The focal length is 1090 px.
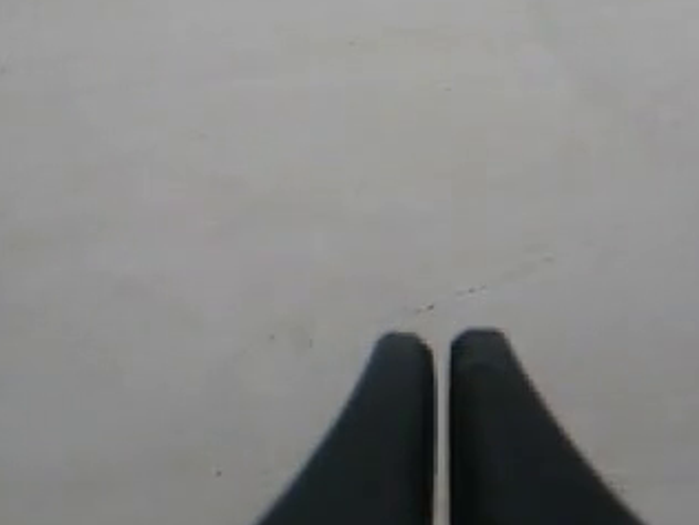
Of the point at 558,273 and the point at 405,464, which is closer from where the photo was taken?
the point at 405,464

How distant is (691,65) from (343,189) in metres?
0.158

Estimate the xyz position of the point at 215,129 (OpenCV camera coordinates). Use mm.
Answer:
(-54, -54, 448)

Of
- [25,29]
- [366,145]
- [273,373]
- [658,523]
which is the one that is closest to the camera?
[658,523]

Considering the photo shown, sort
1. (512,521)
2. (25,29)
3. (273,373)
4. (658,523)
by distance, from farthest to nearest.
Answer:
(25,29)
(273,373)
(658,523)
(512,521)

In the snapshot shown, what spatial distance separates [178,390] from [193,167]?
0.109 metres

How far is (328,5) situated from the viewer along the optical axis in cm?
50.7

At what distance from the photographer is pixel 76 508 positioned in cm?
32.9

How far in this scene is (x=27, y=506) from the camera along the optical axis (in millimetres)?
332

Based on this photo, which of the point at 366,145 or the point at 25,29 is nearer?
the point at 366,145

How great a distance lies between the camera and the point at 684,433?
317 mm

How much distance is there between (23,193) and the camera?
433 millimetres

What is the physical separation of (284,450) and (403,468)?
24.6 cm

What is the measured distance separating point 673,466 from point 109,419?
16.8 centimetres

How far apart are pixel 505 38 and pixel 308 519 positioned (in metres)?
0.411

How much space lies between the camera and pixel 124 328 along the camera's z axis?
376 millimetres

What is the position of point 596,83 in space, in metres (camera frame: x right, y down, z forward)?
(0.102, -0.073, 0.440)

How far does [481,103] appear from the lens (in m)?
0.440

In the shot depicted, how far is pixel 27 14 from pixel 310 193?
0.204m

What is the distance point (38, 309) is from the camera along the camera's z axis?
387 mm

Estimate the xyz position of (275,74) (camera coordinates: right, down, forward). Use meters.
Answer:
(-0.033, -0.081, 0.472)

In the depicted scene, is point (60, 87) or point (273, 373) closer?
point (273, 373)

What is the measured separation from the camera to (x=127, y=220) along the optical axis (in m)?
0.414
